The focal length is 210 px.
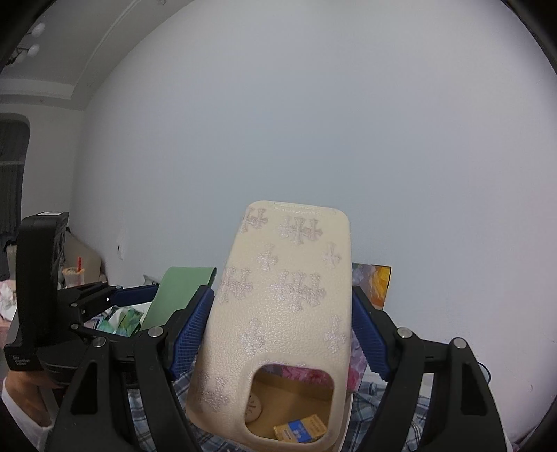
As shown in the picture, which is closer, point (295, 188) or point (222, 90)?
point (295, 188)

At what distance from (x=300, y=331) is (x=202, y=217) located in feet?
1.838

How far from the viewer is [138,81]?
0.755m

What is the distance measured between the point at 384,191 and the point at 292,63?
0.412 meters

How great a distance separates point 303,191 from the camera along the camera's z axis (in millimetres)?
463

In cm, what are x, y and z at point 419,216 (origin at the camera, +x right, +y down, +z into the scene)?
(28.3, -3.3, 36.1)

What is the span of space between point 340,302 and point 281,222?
6.1cm

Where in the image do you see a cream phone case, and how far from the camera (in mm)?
(285, 296), 106 mm

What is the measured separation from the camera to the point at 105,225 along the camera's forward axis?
3.099ft

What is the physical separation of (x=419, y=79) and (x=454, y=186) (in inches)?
10.37

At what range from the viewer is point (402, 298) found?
381mm

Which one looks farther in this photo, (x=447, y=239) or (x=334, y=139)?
(x=334, y=139)

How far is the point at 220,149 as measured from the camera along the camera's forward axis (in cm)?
55.5

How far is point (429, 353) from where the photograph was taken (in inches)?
2.37

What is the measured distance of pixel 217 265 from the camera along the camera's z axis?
1.898ft

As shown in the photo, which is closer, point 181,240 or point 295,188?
point 295,188

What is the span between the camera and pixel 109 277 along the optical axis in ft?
3.230

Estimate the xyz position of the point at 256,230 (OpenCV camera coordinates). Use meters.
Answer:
(-0.014, -0.001, 0.133)
